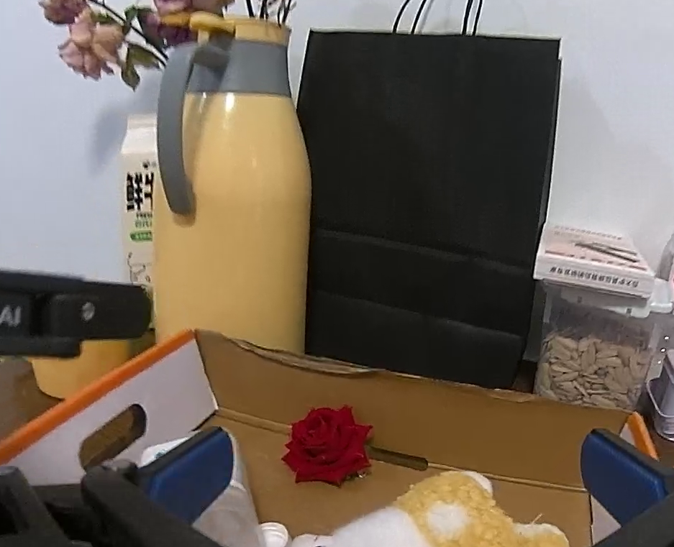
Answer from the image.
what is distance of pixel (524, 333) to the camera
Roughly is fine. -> approx. 455 millimetres
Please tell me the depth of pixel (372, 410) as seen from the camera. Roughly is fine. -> approx. 365 millimetres
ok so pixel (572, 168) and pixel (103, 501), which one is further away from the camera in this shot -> pixel (572, 168)
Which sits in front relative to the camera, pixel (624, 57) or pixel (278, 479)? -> pixel (278, 479)
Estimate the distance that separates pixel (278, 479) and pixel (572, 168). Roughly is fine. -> approx. 418 millimetres
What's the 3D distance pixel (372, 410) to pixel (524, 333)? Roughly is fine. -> approx. 174 millimetres
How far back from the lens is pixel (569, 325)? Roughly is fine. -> approx. 427 millimetres
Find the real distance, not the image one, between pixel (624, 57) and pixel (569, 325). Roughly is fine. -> approx. 291 millimetres
